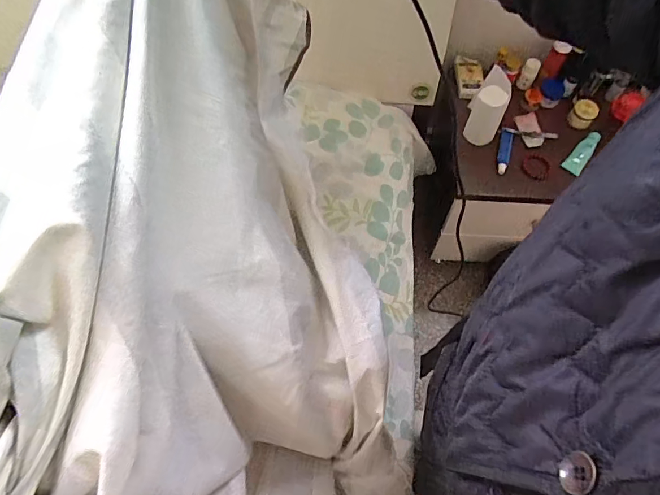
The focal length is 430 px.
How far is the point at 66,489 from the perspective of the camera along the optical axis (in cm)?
20.0

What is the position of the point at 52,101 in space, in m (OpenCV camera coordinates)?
(-0.147, -0.078, 0.237)

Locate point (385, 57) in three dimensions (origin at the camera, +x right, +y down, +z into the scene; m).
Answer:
(0.130, -0.436, 0.977)

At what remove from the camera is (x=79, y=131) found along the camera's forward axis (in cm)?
22.3

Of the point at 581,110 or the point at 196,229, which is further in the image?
the point at 581,110

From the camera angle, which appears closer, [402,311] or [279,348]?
[279,348]

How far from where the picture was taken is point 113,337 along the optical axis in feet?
0.69

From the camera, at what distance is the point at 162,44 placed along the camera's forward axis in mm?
302

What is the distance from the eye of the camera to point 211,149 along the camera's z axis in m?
0.32

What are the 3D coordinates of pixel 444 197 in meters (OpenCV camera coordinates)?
(0.349, -0.152, 1.275)

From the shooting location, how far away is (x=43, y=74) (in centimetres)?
24.5

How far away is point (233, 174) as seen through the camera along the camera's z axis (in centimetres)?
33.2

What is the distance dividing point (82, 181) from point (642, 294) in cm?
25.6

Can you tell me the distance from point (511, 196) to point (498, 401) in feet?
2.77

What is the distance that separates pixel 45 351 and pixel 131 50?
0.18 m

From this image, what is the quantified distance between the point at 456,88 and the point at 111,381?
1.07 meters

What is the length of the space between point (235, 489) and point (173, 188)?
24.5 centimetres

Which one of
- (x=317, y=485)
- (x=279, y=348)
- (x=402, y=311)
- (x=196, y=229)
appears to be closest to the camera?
(x=196, y=229)

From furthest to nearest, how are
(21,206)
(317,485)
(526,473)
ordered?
(317,485)
(21,206)
(526,473)

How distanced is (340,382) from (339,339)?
0.04 m

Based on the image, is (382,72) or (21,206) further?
(382,72)

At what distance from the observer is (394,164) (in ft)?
3.02

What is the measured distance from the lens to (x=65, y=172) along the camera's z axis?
0.21 metres
